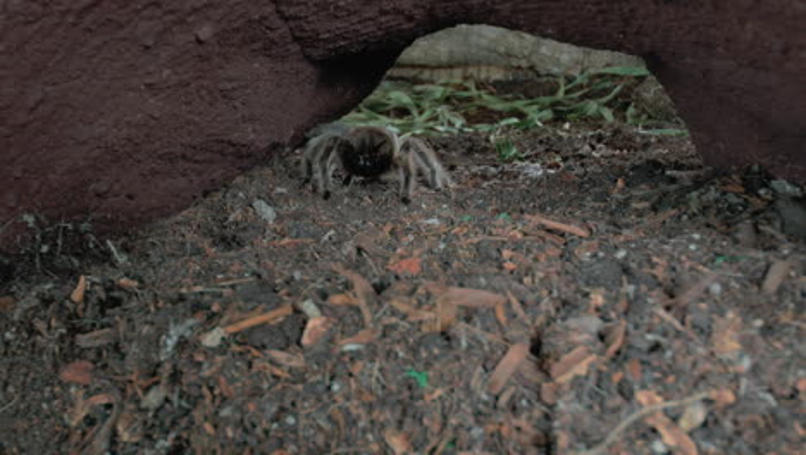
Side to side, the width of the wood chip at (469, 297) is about 0.9 centimeters.
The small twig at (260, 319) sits 58.3 centimeters from the camera.
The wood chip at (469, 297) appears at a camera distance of 58.0 centimeters.
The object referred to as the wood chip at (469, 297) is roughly 3.7 centimeters long.
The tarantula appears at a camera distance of 77.9 centimeters.
